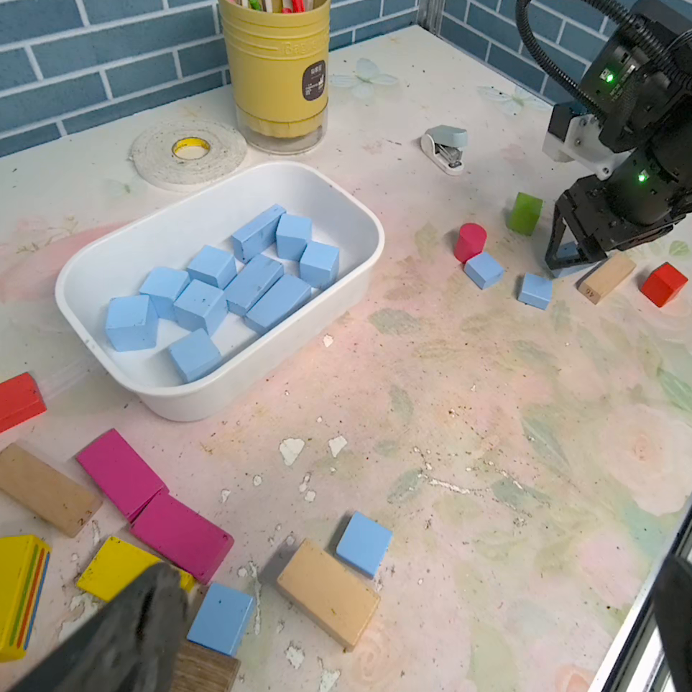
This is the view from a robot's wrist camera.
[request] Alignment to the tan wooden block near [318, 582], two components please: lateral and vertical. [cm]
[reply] 5.9 centimeters to the left, 19.3 centimeters down
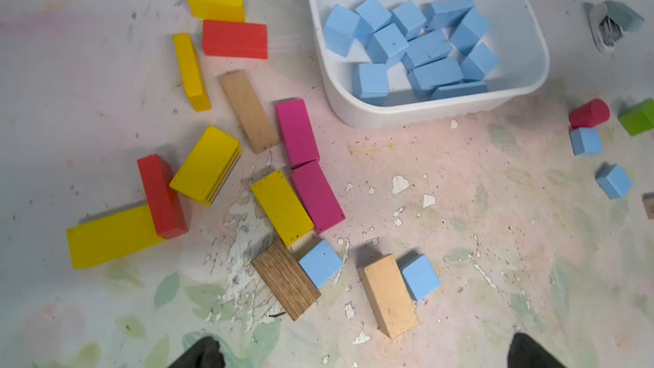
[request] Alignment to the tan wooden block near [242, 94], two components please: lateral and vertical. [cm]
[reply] 11.6 centimeters to the left, 2.1 centimeters up
